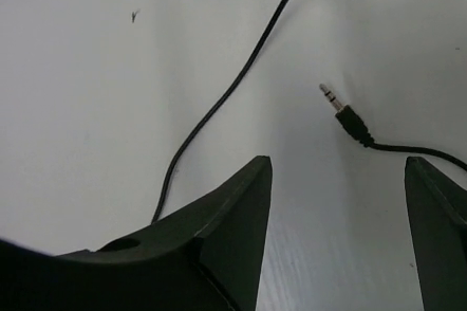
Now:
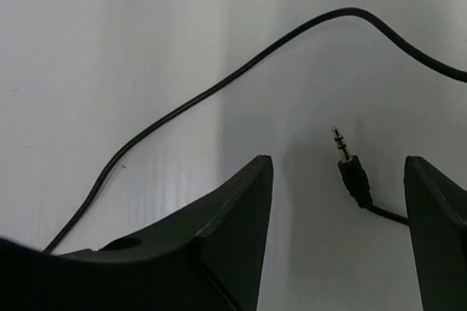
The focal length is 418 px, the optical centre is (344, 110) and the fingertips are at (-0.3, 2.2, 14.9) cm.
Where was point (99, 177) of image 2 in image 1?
[164, 184]
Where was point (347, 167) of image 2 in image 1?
[342, 116]
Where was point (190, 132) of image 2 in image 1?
[223, 128]
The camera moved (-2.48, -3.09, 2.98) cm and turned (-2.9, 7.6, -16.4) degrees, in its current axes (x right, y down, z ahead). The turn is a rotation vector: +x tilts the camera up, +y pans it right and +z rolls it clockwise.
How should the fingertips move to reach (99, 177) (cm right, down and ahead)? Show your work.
Same point in image 1: (164, 184)
Lens distortion: small
Without the rotation = (164, 184) rotated by (2.9, -7.6, 16.4) degrees = (84, 102)
Parallax in y = 102 - 177 = -75 px
Pixels from centre = 102 - 110 = -8 px
Depth = (focal length * move down - pixels from centre * move ahead) / parallax = (418 * (-3.09) - (-8) * 2.98) / (-75) = (-1291.62 - (-23.84)) / (-75) = -1267.78 / (-75) = 16.9 cm
Right of the camera = (x - centre x) * depth / focal length = (99 - 344) * 16.9 / 418 = -9.9 cm
Down from the camera = (y - centre y) * depth / focal length = (177 - 110) * 16.9 / 418 = 2.7 cm
Offset = (right, down, depth) - fingertips = (-9.9, 2.7, 16.9) - (-0.3, 2.2, 14.9) = (-9.6, 0.5, 2.0) cm
Between the fingers? no
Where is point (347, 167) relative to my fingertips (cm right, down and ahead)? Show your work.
Same point in image 1: (342, 116)
Lens distortion: small
Without the rotation = (342, 116) rotated by (2.9, -7.6, 16.4) degrees = (288, 86)
Parallax in y = 86 - 167 = -81 px
Pixels from centre = 86 - 110 = -24 px
Depth = (focal length * move down - pixels from centre * move ahead) / parallax = (418 * (-3.09) - (-24) * 2.98) / (-81) = (-1291.62 - (-71.52)) / (-81) = -1220.1 / (-81) = 15.1 cm
Right of the camera = (x - centre x) * depth / focal length = (347 - 344) * 15.1 / 418 = 0.1 cm
Down from the camera = (y - centre y) * depth / focal length = (167 - 110) * 15.1 / 418 = 2.1 cm
Offset = (right, down, depth) - fingertips = (0.1, 2.1, 15.1) - (-0.3, 2.2, 14.9) = (0.4, -0.1, 0.2) cm
Between the fingers? yes
